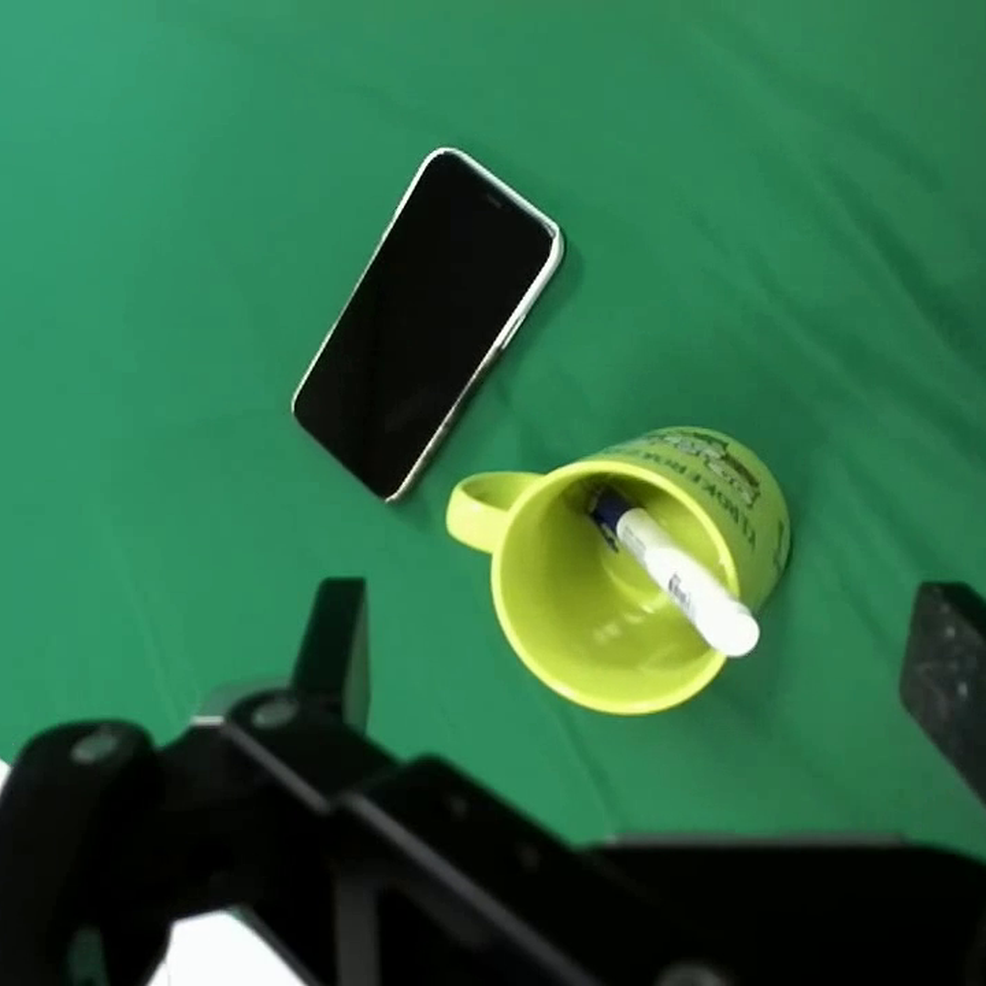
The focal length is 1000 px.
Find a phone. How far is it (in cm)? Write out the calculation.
Pixel: (466, 258)
Edge pixels: (335, 456), (506, 187)
Apparent span = √((506 - 335)² + (456 - 187)²) = 319 px
Actual span ≈ 14.8 cm
Depth = focal length × actual span / apparent span = 1000 × 14.8 / 319 = 46.4 cm
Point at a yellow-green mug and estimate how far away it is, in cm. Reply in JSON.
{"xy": [599, 631], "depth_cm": 37.4}
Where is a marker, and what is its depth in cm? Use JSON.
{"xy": [715, 611], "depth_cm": 29.6}
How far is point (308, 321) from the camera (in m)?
0.48
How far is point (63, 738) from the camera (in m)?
0.11
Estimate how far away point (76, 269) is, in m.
0.55
